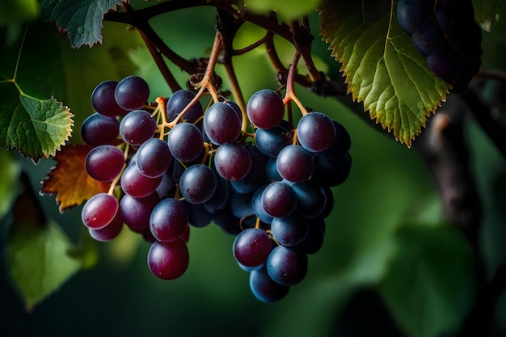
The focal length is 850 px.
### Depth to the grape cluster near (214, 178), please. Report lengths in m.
The grape cluster near (214, 178) sits about 0.341 metres away.

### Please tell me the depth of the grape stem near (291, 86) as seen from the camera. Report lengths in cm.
Approximately 34.5 centimetres.

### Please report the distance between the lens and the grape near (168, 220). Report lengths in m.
Looks like 0.341 metres.

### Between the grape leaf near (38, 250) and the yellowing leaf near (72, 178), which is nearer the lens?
The yellowing leaf sits closer.

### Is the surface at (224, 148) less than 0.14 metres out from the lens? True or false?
False.

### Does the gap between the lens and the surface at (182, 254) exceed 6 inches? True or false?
True.

